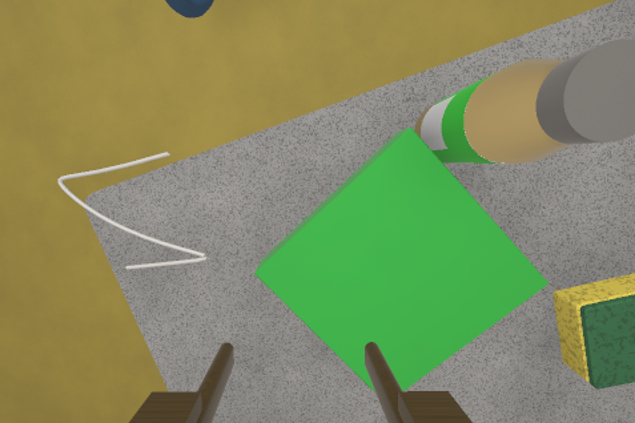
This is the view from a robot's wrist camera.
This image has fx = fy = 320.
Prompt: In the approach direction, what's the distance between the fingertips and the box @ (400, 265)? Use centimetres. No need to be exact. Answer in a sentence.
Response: The gripper's remaining advance to be level with the box @ (400, 265) is 6 centimetres.

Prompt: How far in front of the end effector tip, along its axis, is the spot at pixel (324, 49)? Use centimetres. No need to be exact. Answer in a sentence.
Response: The remaining forward travel before the fingers are even with the spot at pixel (324, 49) is 8 centimetres.

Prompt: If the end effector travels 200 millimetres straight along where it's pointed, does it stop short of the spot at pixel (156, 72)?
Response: No

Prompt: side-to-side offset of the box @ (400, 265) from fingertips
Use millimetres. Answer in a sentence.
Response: Centering the tool tip on the box @ (400, 265) calls for a sideways translation of 68 millimetres to the right.

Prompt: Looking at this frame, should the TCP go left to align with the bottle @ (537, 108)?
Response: No

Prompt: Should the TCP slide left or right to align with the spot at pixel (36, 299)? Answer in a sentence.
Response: The spot at pixel (36, 299) lies to the gripper's left.

